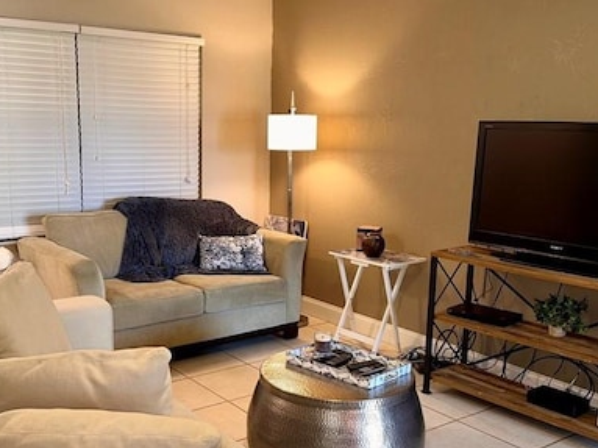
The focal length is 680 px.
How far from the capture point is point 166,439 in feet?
4.24

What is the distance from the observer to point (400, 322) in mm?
4508

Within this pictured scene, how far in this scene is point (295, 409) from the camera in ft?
8.11

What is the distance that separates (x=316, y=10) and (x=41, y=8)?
188 cm

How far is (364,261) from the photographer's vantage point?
409 cm

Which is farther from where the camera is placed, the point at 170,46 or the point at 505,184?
the point at 170,46

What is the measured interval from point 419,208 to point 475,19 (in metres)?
1.15

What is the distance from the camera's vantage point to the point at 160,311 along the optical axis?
12.6ft

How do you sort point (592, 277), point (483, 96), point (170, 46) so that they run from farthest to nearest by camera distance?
point (170, 46)
point (483, 96)
point (592, 277)

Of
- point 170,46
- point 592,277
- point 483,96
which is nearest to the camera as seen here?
point 592,277

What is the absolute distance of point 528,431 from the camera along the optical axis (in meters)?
3.32

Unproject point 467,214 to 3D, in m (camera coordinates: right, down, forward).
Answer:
(0.99, -0.05, 4.04)

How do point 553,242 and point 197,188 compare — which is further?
point 197,188

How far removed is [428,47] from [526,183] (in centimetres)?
118

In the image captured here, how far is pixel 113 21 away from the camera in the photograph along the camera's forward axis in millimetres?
4510

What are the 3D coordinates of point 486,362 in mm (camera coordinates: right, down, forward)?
(1092, 814, 4002)

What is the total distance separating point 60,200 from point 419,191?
2.32 m

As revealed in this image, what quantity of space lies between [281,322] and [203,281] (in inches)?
24.6

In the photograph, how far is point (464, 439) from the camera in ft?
10.5

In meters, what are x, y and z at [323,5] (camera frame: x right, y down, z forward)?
(0.17, -1.54, 4.87)

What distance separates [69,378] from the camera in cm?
154

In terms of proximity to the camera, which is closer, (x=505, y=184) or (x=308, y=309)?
(x=505, y=184)

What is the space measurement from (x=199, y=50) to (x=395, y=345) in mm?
2505
